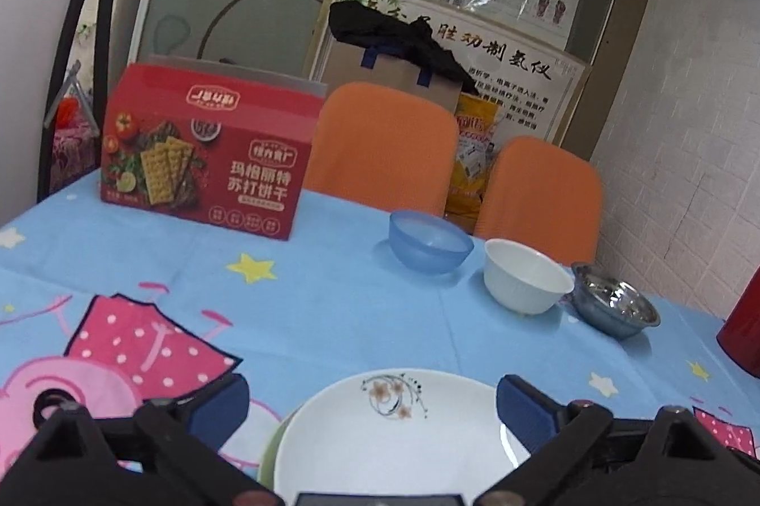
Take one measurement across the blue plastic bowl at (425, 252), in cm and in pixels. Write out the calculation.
True size ~ 8.7 cm
Opposite edges: (389, 233), (467, 255)
Size in the image = sqrt((467 - 389)**2 + (255 - 233)**2) = 81 px
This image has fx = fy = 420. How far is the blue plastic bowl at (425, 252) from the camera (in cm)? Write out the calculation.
Depth = focal length * true size / size in the image = 420 * 8.7 / 81 = 45.1 cm
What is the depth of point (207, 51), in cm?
126.6
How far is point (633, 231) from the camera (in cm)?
109.2
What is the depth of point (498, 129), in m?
1.384
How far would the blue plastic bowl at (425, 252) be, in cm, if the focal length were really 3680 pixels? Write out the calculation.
Depth = focal length * true size / size in the image = 3680 * 8.7 / 81 = 395.3 cm
